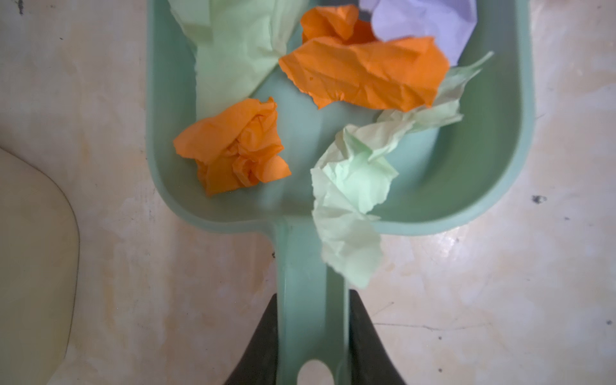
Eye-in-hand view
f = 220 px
Input: Please tell me the depth of the spot at (326,340) as seen from the camera.
Output: approximately 7.4 centimeters
Input: From where this photo was taken, how far away is the spot at (217,243)?
Output: approximately 12.7 centimeters
Input: For the spot at (179,56) and the spot at (148,317), which is farther from the camera?
Output: the spot at (148,317)
Input: How far does the spot at (158,86) lie from the point of view of this shot?
Output: approximately 9.4 centimeters
Input: Does the spot at (268,125) fall at a range of less than 4 centimeters from the camera?
Output: no
